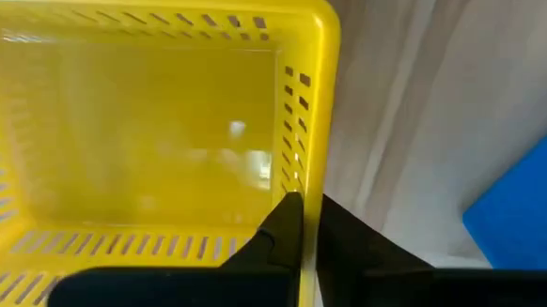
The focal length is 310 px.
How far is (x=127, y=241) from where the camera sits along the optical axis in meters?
0.167

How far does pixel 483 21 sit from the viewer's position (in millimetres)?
142

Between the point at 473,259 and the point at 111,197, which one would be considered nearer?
the point at 111,197

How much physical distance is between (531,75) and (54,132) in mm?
248

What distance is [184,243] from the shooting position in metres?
0.166

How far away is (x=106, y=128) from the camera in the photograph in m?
0.156

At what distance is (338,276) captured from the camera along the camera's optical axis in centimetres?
7.1

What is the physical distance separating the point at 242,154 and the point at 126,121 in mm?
60

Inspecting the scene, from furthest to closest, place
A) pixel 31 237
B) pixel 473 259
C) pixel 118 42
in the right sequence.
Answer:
pixel 473 259
pixel 31 237
pixel 118 42

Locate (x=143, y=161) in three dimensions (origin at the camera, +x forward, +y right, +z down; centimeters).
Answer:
(16.2, -6.8, 0.4)

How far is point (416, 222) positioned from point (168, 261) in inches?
5.71

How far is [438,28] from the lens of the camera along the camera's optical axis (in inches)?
5.59

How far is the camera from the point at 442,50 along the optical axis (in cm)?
14.6

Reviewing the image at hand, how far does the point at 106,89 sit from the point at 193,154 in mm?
51

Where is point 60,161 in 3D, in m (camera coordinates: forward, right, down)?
(0.162, -0.112, 0.004)

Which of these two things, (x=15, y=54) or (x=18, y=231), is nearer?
(x=15, y=54)

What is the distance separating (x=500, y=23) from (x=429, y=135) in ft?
0.206

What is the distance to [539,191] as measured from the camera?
0.148 m

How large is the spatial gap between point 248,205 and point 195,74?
75 mm

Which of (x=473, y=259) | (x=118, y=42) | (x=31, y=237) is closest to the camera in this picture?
(x=118, y=42)

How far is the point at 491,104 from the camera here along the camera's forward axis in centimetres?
15.9

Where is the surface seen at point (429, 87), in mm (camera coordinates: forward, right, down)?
(153, 80, -34)
